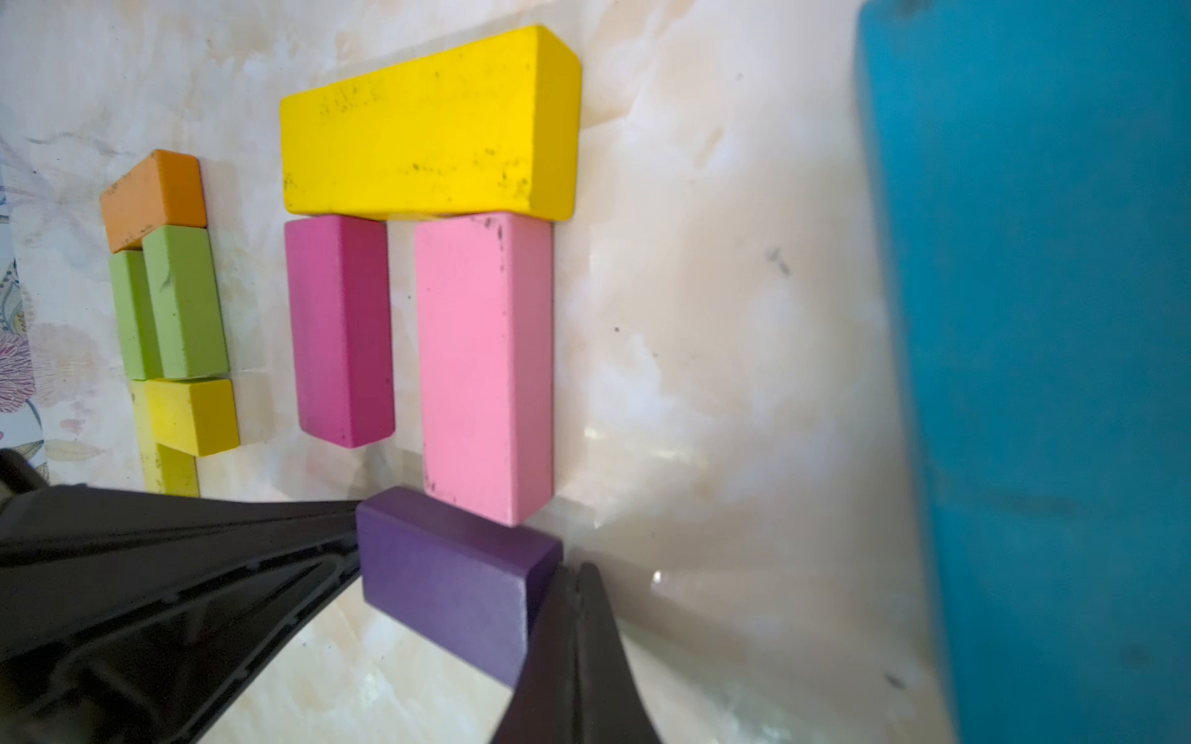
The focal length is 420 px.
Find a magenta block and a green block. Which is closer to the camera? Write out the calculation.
Magenta block: at (339, 328), depth ≈ 11.5 cm
Green block: at (176, 303), depth ≈ 17.4 cm
Depths: 11.5 < 17.4
Answer: magenta block
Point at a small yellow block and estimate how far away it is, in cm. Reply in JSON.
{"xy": [190, 413], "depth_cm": 17.8}
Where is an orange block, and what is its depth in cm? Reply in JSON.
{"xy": [155, 196], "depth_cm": 17.5}
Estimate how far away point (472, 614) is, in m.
0.093
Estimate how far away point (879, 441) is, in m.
0.067
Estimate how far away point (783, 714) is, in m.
0.079
